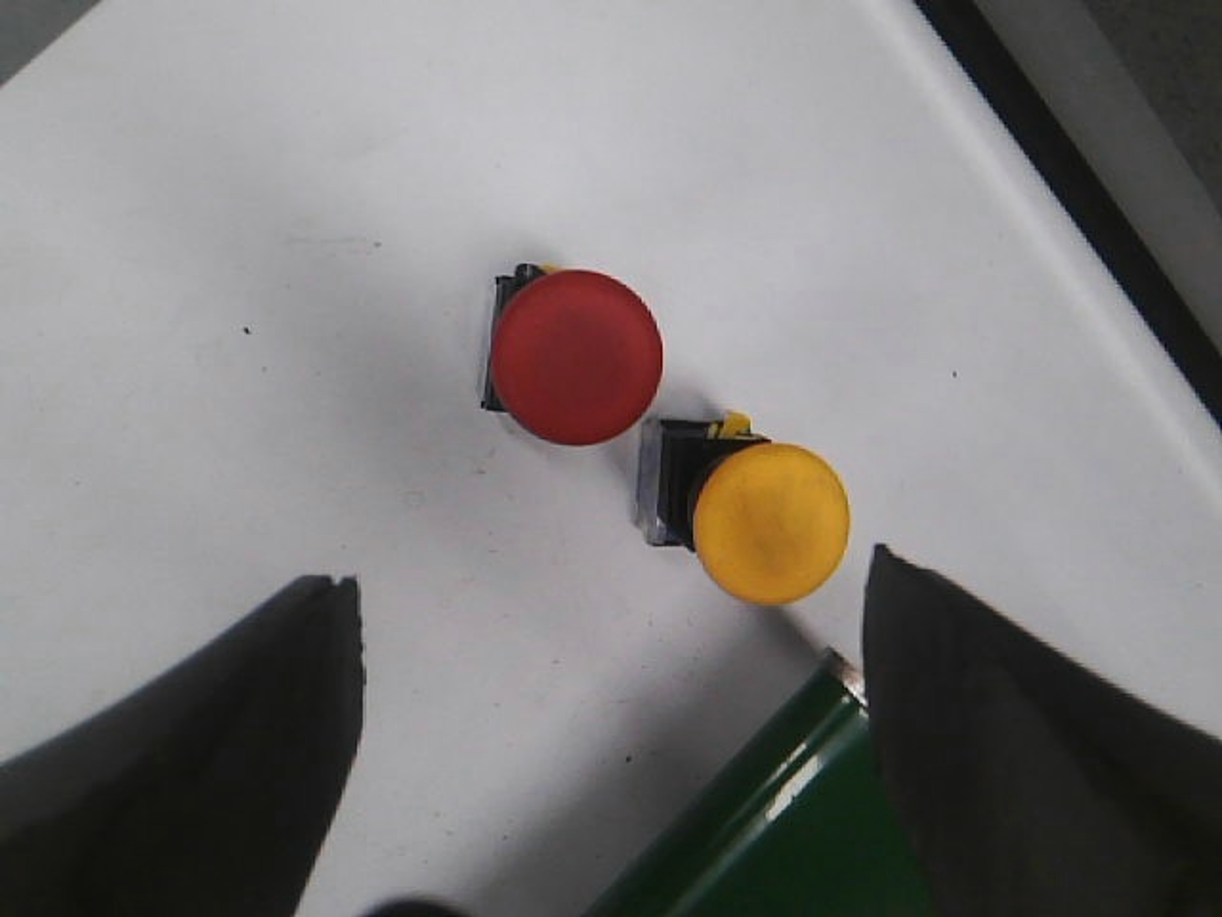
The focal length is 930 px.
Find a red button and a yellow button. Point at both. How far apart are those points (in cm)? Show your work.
Red button: at (579, 342), depth: about 20.3 cm
Yellow button: at (770, 524), depth: about 21.9 cm
Offset across the image: about 6.0 cm
Depth offset = 21.9 - 20.3 = 1.6 cm
Total distance = sqrt(offset across the image^2 + depth offset^2) = sqrt(6.0^2 + 1.6^2) = 6.2 cm
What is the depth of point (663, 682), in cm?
29.4
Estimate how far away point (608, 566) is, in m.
0.287
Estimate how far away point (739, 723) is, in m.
0.302
